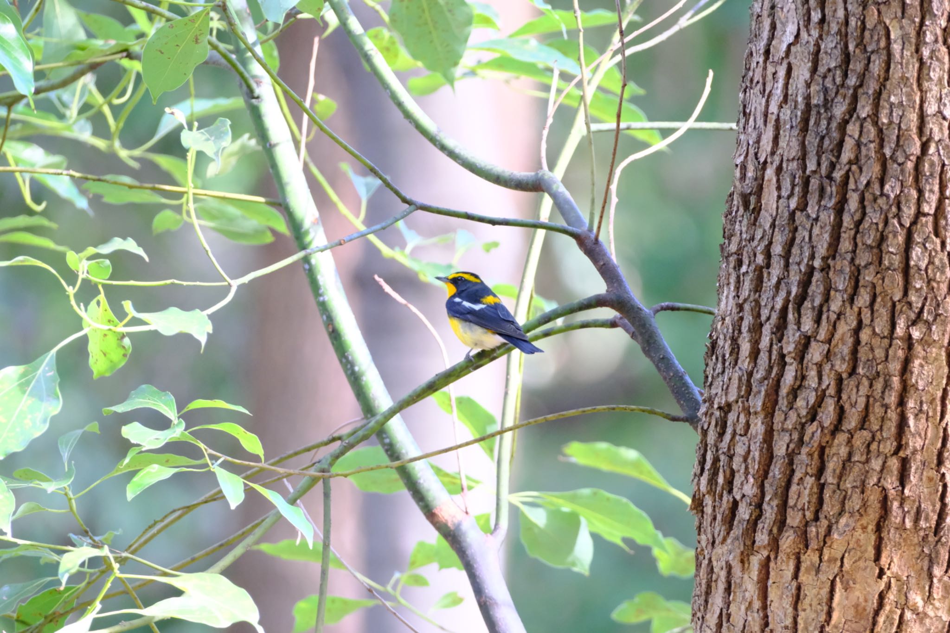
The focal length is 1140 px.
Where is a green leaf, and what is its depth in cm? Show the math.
Position in the image: (619, 463)
Edges: (567, 444), (689, 497)
Size in the image = √((689 − 567)² + (497 − 444)²) = 133 px
Real size ≈ 13.0 cm
Depth = focal length × real size ÷ size in the image = 1140 × 13.0 ÷ 133 = 111.4 cm
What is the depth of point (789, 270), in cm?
87.6
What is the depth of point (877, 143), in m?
0.855
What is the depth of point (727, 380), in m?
0.901
